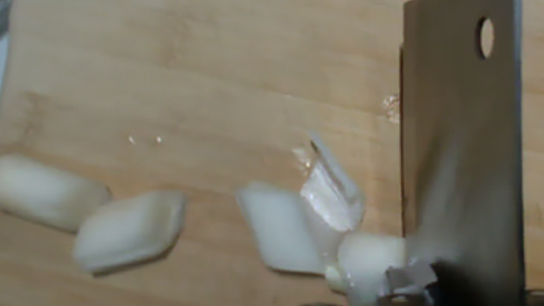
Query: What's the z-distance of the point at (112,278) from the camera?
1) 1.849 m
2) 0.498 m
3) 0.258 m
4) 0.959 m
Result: 3
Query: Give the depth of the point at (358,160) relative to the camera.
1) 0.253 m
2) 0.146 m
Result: 1
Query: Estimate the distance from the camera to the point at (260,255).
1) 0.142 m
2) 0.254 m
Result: 2
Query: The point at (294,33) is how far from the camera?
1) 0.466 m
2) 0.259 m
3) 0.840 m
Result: 2
